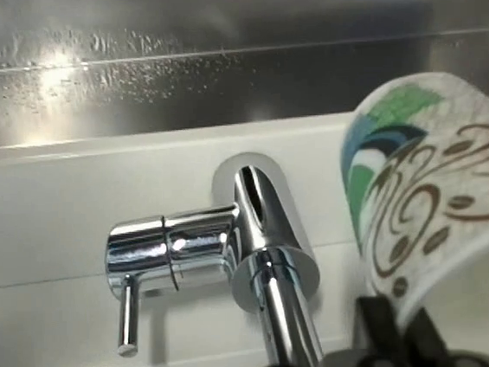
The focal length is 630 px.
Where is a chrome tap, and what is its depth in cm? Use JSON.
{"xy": [229, 245], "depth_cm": 38.4}
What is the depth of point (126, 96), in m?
0.544
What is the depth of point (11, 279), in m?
0.460
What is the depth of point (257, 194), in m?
0.410
